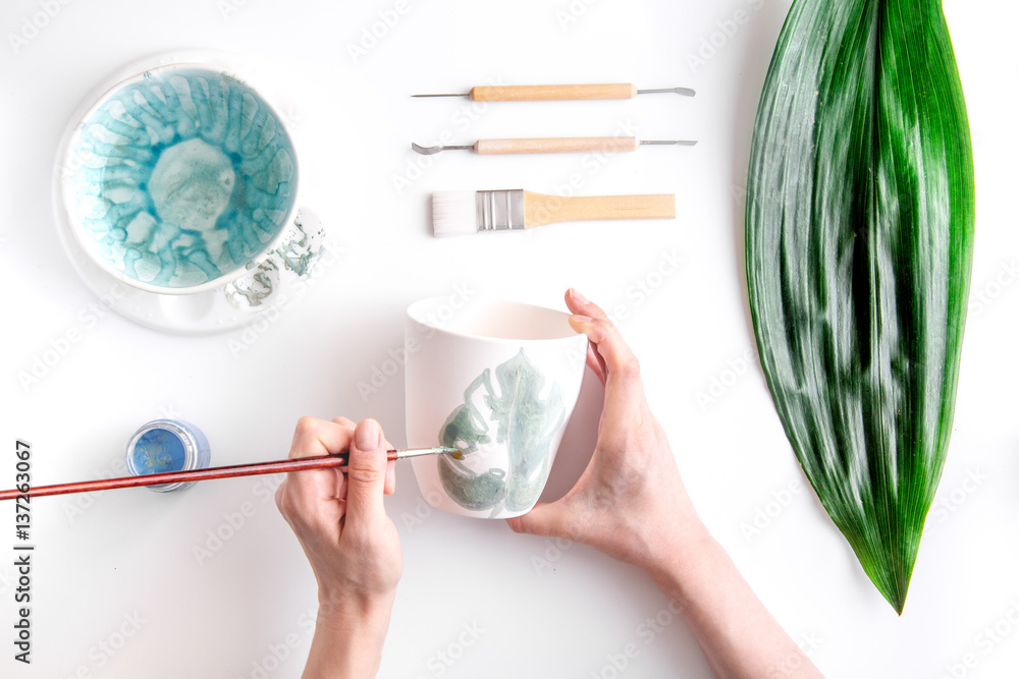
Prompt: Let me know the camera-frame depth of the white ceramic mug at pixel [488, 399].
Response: Maybe 38 cm.

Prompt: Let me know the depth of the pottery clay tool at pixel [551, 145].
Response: Maybe 47 cm.

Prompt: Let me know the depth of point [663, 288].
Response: Maybe 49 cm.

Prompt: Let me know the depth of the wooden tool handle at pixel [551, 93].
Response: Maybe 47 cm.

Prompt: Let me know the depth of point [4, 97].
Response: Maybe 46 cm.

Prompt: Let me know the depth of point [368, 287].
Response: Maybe 48 cm.

